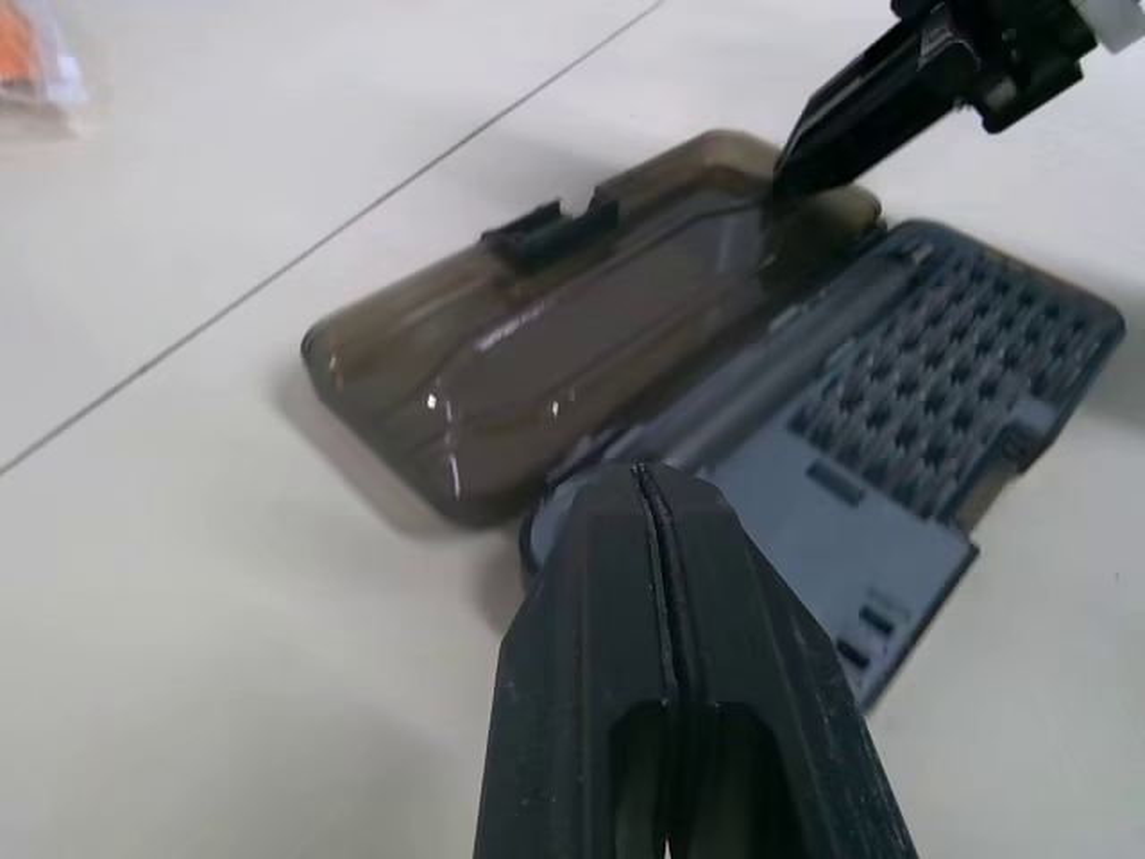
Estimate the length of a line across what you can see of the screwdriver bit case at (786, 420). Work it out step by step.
Physical size ≈ 16.7 cm
Edges: (443, 262), (982, 511)
Size in the image = √((982 − 443)² + (511 − 262)²) = 594 px
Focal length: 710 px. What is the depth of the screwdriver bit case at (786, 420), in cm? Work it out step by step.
Depth = focal length × physical size ÷ size in the image = 710 × 16.7 ÷ 594 = 20.0 cm
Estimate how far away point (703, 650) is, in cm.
6.1
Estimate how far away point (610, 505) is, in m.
0.077
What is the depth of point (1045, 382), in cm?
19.7
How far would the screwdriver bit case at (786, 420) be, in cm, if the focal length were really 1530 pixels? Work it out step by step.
Depth = focal length × physical size ÷ size in the image = 1530 × 16.7 ÷ 594 = 43.0 cm
